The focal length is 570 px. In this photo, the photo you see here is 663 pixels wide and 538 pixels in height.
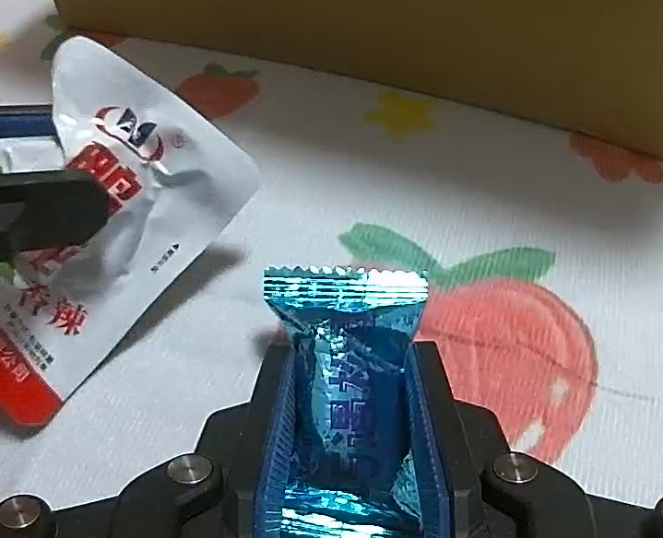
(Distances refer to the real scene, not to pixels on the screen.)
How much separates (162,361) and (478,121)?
126mm

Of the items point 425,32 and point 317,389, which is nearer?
point 317,389

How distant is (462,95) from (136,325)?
12.9 cm

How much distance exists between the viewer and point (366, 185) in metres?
0.17

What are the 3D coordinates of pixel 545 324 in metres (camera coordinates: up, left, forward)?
(-0.015, -0.053, 0.135)

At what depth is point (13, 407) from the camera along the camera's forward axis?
0.12m

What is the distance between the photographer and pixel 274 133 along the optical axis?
18.9cm

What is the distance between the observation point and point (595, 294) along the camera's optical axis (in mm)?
139

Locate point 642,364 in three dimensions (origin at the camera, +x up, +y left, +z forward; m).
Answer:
(-0.025, -0.076, 0.124)

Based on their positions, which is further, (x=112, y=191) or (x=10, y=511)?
(x=112, y=191)

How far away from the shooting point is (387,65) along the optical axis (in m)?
0.19

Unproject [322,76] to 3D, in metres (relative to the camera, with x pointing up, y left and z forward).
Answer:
(0.073, 0.004, 0.206)

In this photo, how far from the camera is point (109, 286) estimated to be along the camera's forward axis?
13.6 cm

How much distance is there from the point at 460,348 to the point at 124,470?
0.278 ft

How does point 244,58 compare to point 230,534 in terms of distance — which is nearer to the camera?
point 230,534

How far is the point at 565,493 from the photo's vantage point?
73 mm

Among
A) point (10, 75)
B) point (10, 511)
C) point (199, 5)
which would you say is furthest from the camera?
point (10, 75)

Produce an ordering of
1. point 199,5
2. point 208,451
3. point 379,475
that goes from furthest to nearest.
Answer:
point 199,5 > point 379,475 > point 208,451

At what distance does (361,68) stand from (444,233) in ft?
0.25

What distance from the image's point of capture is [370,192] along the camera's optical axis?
0.17 meters

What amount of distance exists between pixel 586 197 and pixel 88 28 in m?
0.24

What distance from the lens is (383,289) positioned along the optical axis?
0.411 feet

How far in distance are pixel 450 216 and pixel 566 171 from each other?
43mm
